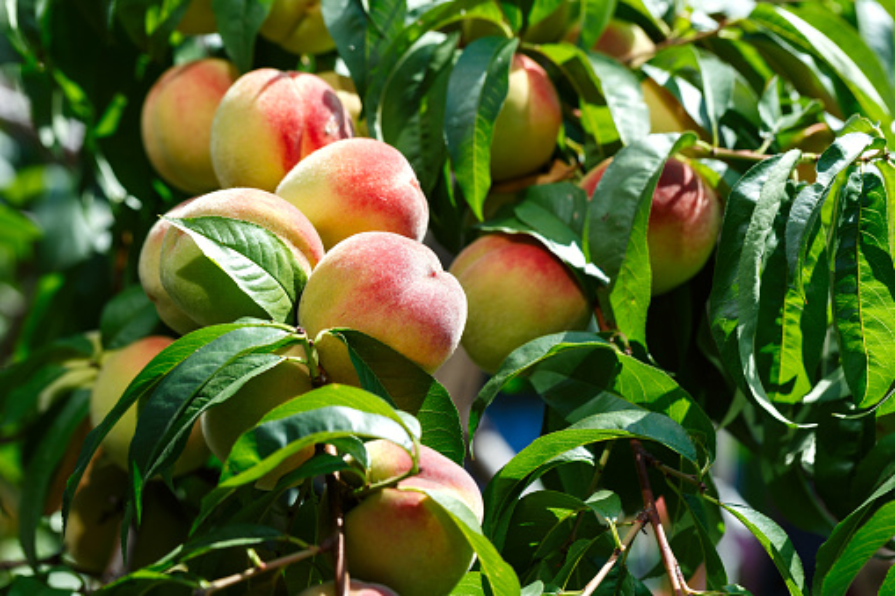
**Ignore everything else; how wide is the green leaf at pixel (628, 225)?**
The green leaf at pixel (628, 225): about 0.026 m.

**Would you say the fruit on branch at pixel (199, 275) is wider than 0.1 m?**
No.

**Which of the dark green leaf at pixel (477, 113) and the fruit on branch at pixel (199, 275) is at the front, depth-wise?**
The fruit on branch is closer.

**Work out how far the green leaf at pixel (628, 225) is from the camera's viewpoint.**
Somewhere near 0.622 m.

